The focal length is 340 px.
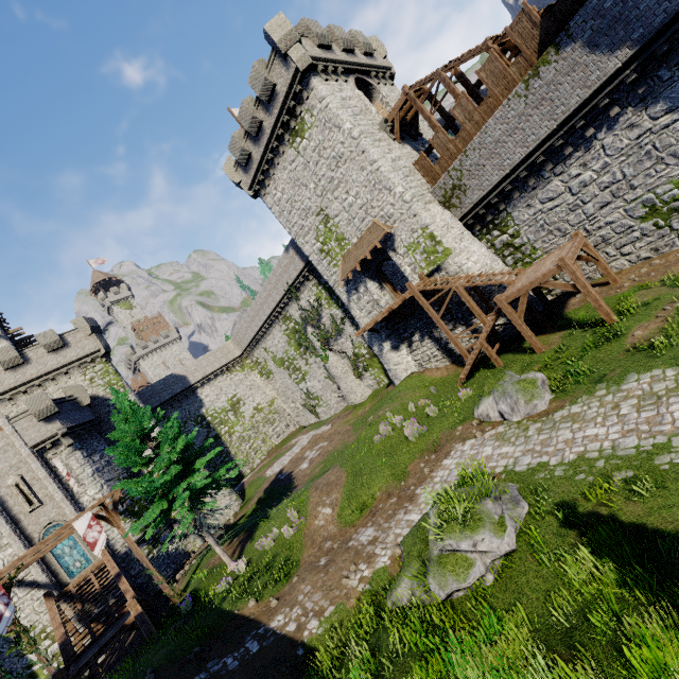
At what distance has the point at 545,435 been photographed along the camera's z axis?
10703 millimetres

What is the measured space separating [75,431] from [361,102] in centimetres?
3169

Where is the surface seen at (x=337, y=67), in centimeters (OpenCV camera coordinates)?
(-10, -1745, 2177)

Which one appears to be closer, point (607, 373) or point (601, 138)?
point (607, 373)

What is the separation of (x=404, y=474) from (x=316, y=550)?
480 cm

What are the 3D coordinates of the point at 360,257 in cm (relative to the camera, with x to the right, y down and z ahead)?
(142, -566, 2336)

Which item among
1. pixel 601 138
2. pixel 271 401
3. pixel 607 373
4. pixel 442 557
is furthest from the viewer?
pixel 271 401

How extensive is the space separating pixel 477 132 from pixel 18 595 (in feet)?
127

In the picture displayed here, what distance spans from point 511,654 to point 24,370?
37.2 meters

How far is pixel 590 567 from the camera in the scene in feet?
19.7

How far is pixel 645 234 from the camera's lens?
1532 centimetres

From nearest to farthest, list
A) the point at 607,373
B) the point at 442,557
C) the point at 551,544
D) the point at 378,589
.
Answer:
1. the point at 551,544
2. the point at 442,557
3. the point at 378,589
4. the point at 607,373

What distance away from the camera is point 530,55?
14.8 meters

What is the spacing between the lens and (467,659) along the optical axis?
221 inches

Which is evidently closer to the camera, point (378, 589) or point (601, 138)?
point (378, 589)

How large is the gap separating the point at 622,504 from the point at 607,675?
12.0 feet

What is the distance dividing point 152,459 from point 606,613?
1937 cm

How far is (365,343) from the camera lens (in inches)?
1268

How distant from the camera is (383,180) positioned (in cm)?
2056

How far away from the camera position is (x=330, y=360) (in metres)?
35.4

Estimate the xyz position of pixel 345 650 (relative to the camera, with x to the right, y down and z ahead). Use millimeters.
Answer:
(141, 7524, 8203)

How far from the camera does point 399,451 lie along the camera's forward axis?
55.7ft

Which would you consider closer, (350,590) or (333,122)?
(350,590)
